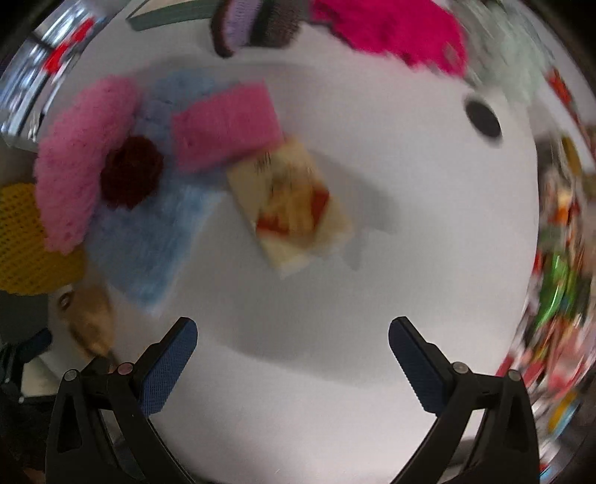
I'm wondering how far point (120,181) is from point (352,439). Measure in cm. 31.1
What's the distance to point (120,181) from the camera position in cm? 12.3
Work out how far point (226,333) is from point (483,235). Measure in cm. 24.6
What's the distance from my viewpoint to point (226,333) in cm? 16.8
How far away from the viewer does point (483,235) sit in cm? 16.1
